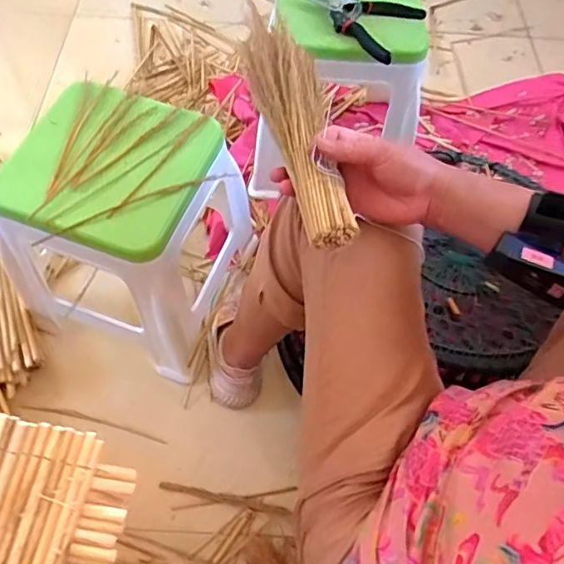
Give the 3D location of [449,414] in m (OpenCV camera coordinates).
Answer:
(0.133, 0.106, 0.423)

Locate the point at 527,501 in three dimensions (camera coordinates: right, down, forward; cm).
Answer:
(12.9, 11.5, 28.1)

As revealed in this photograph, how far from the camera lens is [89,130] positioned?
67.9 centimetres

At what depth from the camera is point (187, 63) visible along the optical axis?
1.20 meters

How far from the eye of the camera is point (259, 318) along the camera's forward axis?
679 mm

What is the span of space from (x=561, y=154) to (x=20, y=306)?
109.5 centimetres

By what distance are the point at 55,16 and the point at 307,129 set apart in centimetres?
152.1

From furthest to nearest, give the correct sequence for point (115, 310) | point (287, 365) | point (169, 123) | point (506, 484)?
point (115, 310), point (287, 365), point (169, 123), point (506, 484)

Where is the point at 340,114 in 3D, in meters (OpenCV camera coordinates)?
(0.134, -0.384, 1.187)

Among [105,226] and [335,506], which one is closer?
[335,506]

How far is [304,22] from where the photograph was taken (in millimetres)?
802

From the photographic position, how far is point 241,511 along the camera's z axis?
0.77m

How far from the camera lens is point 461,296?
2.279ft

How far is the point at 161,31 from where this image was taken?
4.146 ft

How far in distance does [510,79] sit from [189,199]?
0.95 m

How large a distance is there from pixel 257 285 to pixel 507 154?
0.76 meters

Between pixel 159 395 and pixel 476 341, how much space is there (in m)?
0.51

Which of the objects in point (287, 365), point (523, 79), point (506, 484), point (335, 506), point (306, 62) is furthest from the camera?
point (523, 79)

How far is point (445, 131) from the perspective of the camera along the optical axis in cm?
112.6

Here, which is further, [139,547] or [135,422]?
[135,422]

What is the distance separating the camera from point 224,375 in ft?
2.63

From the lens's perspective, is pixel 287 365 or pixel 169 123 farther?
pixel 287 365

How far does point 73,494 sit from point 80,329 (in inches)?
21.65
